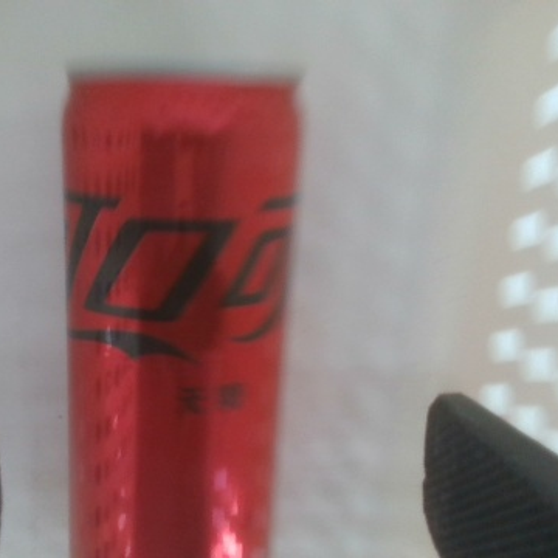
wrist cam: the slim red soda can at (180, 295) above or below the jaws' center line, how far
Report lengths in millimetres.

10 millimeters up

